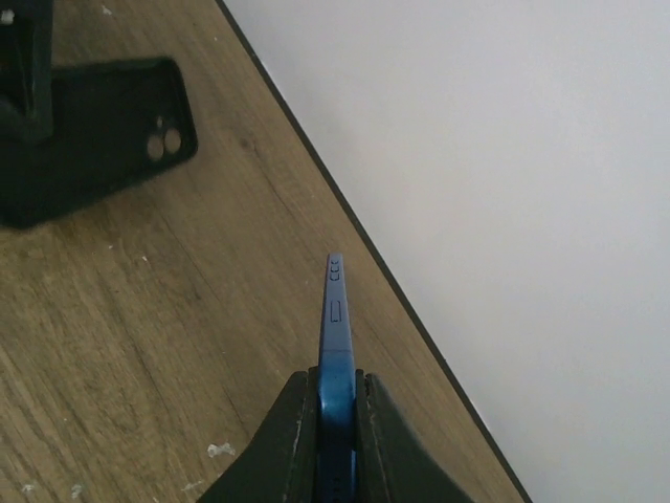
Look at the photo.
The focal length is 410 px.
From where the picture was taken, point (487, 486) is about 0.470 m away.
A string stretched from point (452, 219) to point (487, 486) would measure 0.313 m.
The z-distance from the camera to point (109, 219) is 0.310 m.
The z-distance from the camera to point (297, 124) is 0.552 m.
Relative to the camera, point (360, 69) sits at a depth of 0.484 m.
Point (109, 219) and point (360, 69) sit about 0.329 m from each other.
